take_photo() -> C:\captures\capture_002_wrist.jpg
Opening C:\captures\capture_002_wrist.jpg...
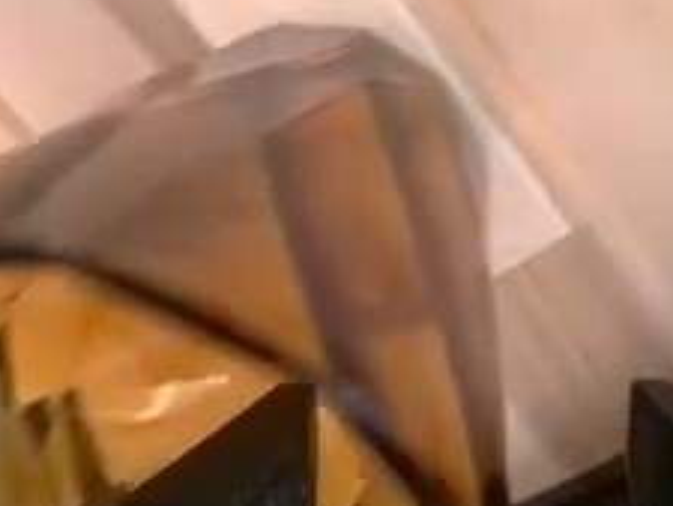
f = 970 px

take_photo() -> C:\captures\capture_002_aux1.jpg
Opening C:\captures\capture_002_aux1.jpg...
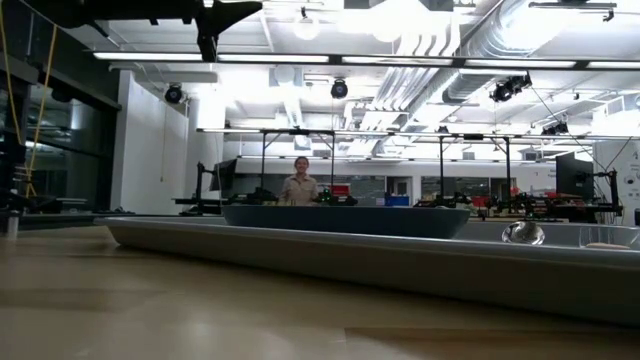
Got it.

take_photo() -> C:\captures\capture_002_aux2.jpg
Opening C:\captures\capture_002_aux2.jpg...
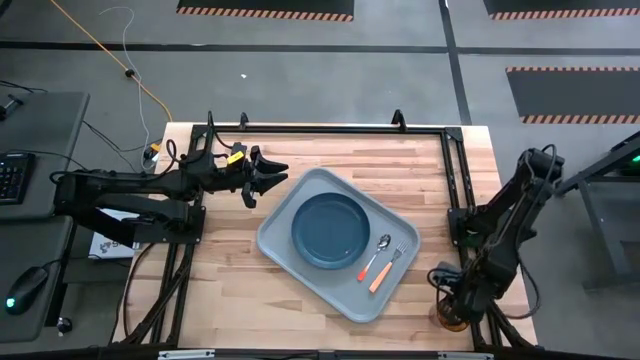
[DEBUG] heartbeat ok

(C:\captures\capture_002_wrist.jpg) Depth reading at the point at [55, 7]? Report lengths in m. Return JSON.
{"estimate_m": 0.19}
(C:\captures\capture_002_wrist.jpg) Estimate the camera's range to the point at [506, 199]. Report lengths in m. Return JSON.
{"estimate_m": 0.19}
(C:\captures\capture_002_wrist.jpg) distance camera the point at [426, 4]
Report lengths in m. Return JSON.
{"estimate_m": 0.17}
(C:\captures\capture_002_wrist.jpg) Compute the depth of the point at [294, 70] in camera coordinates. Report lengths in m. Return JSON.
{"estimate_m": 0.17}
